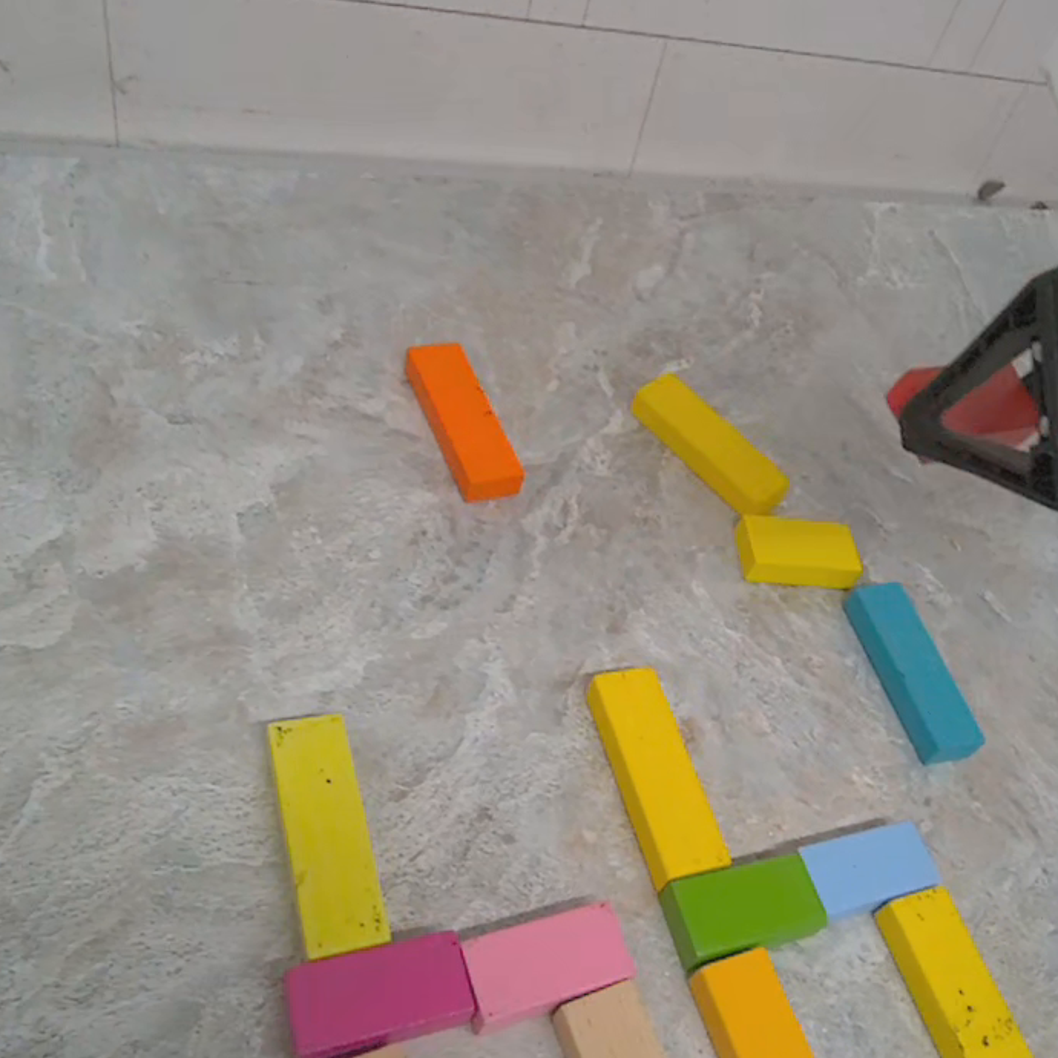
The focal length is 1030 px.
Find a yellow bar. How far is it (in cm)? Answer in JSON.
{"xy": [339, 891], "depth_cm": 35.3}
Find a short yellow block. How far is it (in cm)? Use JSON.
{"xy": [952, 986], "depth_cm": 39.7}
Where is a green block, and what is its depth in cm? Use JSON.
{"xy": [747, 903], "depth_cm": 39.6}
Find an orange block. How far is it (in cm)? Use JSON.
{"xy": [482, 462], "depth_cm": 47.7}
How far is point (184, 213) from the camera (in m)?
0.533
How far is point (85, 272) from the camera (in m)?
0.490
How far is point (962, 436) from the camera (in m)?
0.366
